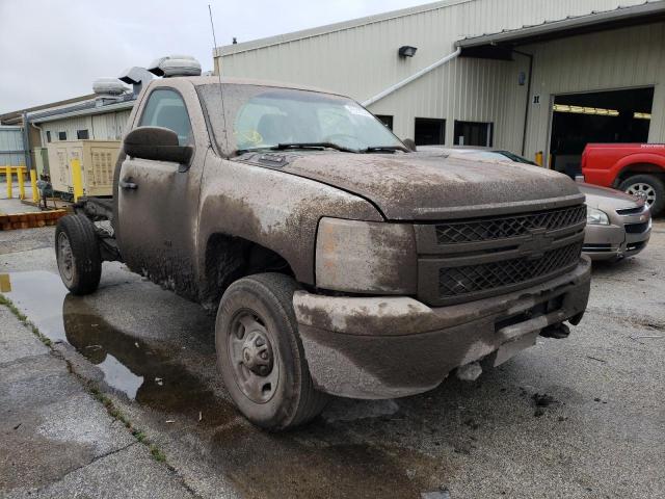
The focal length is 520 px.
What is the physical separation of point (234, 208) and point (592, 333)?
3.29 metres

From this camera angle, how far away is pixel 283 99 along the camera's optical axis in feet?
12.5

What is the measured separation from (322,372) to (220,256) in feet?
3.88

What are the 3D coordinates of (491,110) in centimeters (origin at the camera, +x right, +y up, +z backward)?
(498, 433, -1628)

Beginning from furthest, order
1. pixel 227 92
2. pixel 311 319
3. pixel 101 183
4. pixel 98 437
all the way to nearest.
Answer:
pixel 101 183 > pixel 227 92 > pixel 98 437 > pixel 311 319

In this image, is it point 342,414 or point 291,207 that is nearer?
point 291,207

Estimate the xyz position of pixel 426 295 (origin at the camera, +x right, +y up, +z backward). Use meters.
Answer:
(0.42, -0.21, -2.33)

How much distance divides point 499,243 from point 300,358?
1096 mm

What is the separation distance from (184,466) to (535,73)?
16.0 m

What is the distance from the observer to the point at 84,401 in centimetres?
320

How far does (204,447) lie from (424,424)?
123 centimetres

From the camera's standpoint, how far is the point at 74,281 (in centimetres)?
528

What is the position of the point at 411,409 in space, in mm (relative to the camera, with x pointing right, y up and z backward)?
(485, -974, -3182)

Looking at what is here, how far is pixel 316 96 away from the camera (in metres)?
4.11

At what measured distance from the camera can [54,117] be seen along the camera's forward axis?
21453mm

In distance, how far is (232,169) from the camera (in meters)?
3.02

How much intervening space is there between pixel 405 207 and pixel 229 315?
1263mm

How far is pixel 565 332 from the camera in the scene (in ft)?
10.0

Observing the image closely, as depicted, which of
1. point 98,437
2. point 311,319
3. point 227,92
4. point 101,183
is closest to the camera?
point 311,319

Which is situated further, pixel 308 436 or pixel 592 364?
pixel 592 364

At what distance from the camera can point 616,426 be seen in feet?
9.70

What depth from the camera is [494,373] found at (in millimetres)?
3639

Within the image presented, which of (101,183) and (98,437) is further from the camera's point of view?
(101,183)
